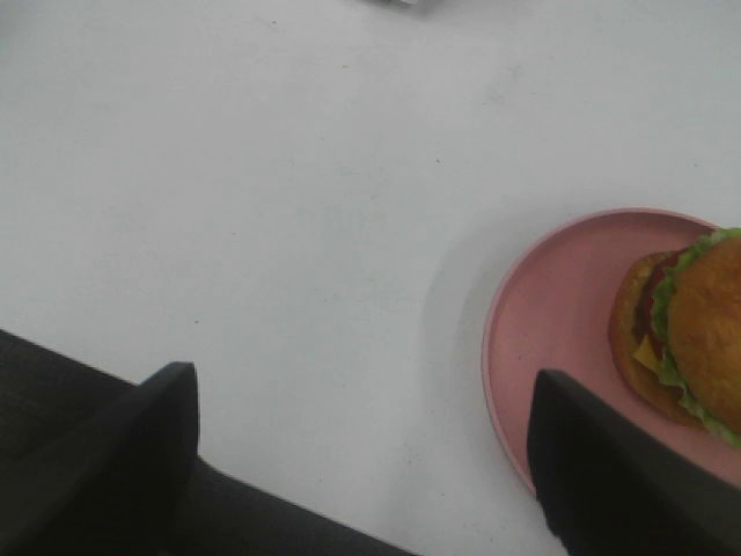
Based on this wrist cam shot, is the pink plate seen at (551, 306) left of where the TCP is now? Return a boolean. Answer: false
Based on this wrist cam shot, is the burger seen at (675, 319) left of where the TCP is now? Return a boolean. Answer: false
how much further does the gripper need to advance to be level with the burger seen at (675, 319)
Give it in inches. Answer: approximately 6.1 inches
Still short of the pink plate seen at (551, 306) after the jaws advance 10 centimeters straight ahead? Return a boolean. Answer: true
